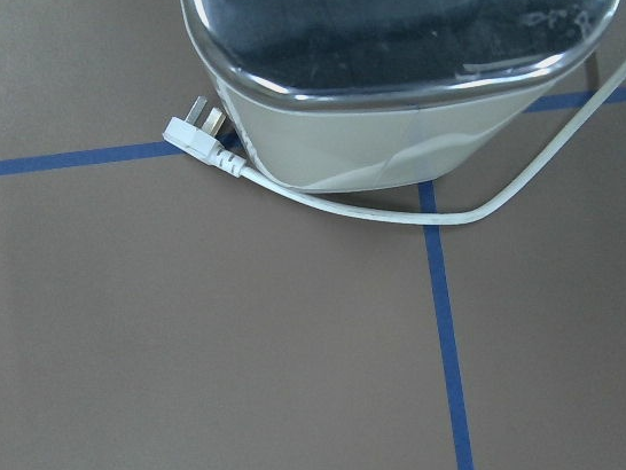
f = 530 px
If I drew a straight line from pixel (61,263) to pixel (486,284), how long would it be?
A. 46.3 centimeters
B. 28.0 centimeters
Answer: B
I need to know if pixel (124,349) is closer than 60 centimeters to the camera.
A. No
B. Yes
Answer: B
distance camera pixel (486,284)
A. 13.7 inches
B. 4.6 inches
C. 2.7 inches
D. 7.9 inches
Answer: A
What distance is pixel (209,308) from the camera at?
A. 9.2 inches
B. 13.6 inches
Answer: B
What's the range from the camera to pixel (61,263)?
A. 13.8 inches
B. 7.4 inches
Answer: A
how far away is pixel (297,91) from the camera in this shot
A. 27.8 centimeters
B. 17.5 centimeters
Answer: B
